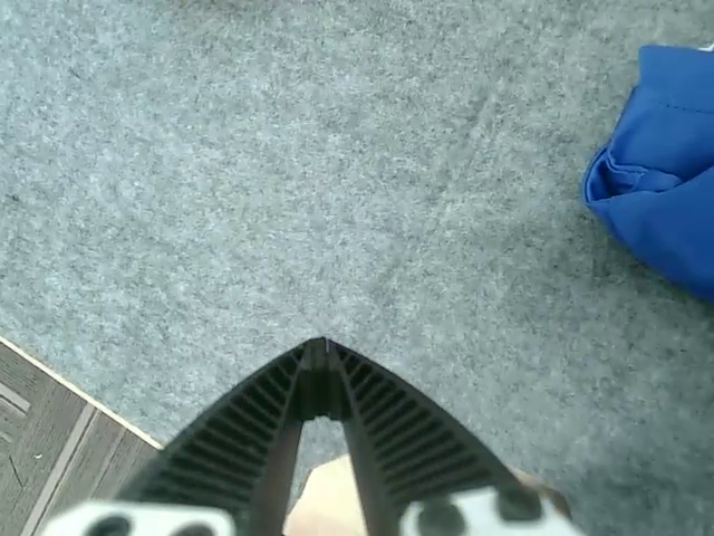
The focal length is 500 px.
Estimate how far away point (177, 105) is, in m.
0.281
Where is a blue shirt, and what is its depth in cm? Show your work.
Position in the image: (648, 183)
Edge pixels: (648, 46), (648, 265)
Size in pixels = 265 - 46 = 219 px
Physical size ≈ 9.5 cm
Depth = focal length · physical size / size in pixels = 500 · 9.5 / 219 = 21.7 cm
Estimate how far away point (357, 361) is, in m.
0.122
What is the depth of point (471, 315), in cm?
25.1
